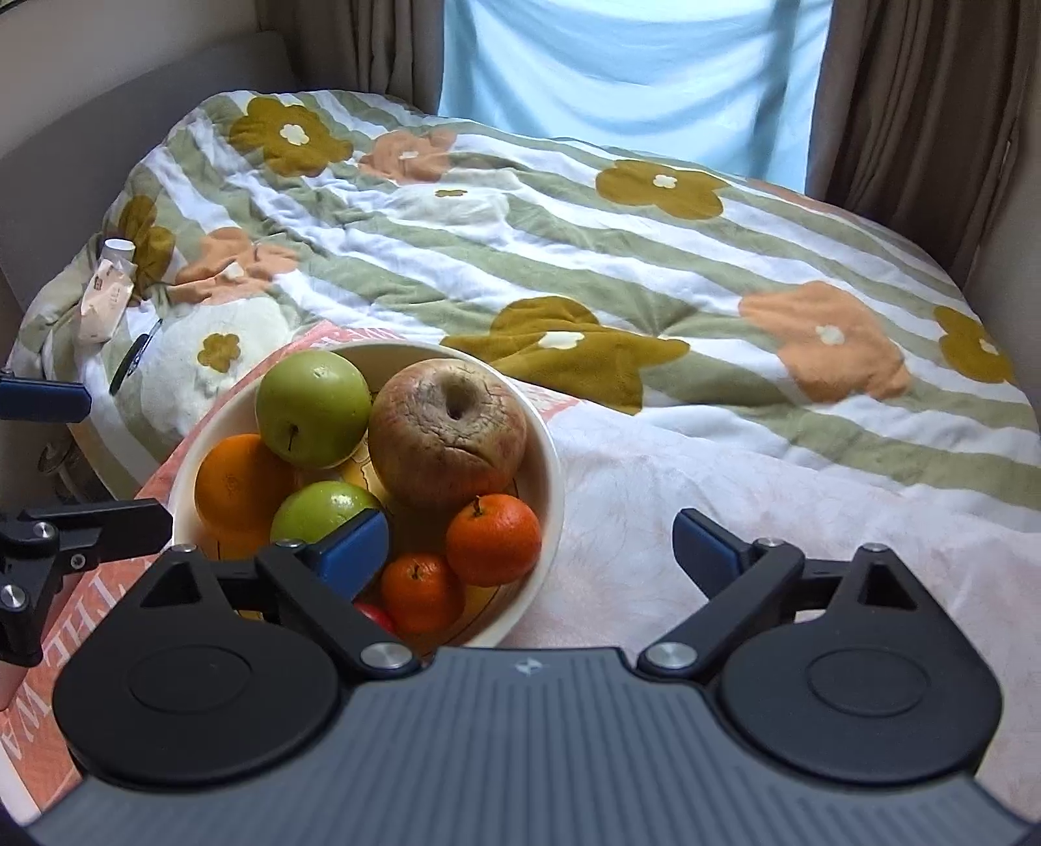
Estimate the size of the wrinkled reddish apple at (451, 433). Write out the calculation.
Real size: about 6.9 cm
Opposite edges: (369, 433), (526, 433)
Size in the image = 526 - 369 = 157 px
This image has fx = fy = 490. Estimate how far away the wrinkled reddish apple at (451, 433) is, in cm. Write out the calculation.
Distance from the camera = focal length * real size / size in the image = 490 * 6.9 / 157 = 21.5 cm
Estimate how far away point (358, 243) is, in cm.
79.2
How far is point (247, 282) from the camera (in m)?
0.703
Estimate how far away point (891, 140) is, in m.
0.832
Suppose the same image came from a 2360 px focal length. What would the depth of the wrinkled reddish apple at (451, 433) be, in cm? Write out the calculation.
Distance from the camera = focal length * real size / size in the image = 2360 * 6.9 / 157 = 103.7 cm
